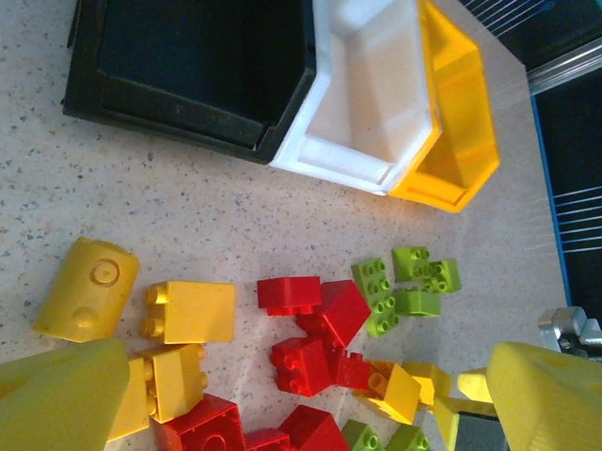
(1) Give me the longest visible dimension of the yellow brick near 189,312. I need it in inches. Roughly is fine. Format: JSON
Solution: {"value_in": 2}
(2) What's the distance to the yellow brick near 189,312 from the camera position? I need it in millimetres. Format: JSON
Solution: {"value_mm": 190}
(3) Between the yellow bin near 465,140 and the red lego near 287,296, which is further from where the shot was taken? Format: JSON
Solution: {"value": "yellow bin"}
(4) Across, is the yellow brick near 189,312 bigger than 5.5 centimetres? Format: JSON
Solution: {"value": false}
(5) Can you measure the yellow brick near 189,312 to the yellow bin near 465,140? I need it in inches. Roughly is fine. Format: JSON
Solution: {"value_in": 13}
